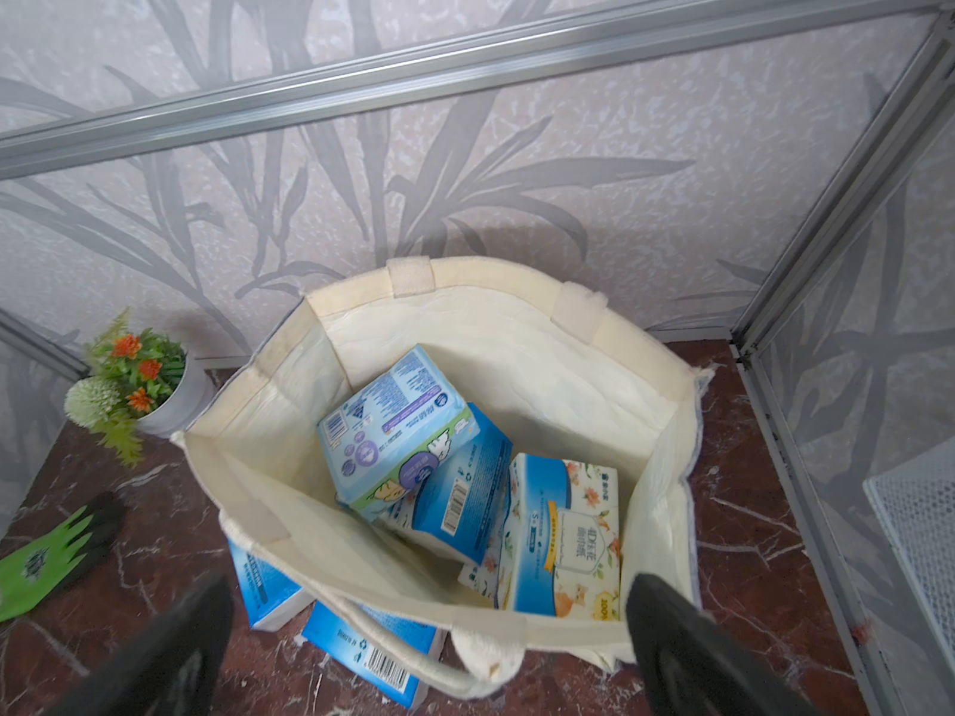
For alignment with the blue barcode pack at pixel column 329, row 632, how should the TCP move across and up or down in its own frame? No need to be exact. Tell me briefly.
Move the gripper 4 inches left and 13 inches down.

